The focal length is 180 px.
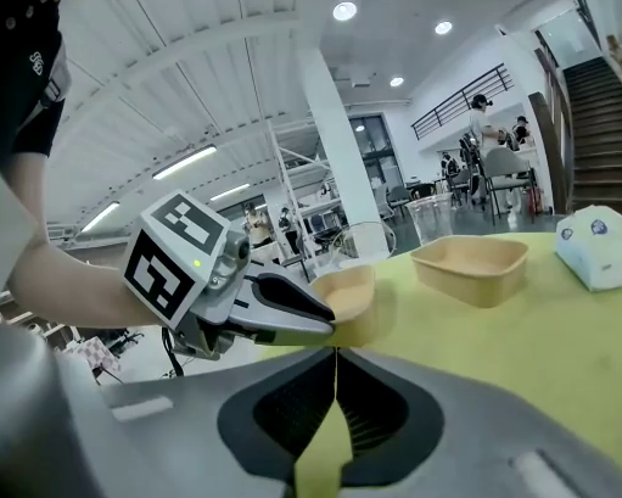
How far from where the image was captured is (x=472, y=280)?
0.156 meters

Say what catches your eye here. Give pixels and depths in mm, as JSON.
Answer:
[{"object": "container", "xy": [348, 289], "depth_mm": 334}]

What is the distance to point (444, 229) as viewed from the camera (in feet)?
0.939

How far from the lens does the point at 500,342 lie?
0.102 m

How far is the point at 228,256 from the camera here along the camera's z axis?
0.161m

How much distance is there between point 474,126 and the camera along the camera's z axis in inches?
60.60

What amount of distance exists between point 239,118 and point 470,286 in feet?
11.663

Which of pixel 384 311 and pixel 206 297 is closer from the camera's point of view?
pixel 206 297

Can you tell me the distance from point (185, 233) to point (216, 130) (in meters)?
3.575

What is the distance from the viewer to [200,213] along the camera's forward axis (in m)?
0.150

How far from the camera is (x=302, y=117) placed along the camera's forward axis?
2.939 meters

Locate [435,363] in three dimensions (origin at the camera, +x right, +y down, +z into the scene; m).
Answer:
(0.109, 0.103, 0.125)

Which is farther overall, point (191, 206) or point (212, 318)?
point (191, 206)

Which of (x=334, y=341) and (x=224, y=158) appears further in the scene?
(x=224, y=158)

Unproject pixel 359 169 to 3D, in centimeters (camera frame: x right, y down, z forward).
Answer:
(43.1, -73.3, 158.0)

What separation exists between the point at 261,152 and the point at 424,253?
4.725 m

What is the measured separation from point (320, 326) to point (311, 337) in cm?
1.4

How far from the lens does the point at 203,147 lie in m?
2.558
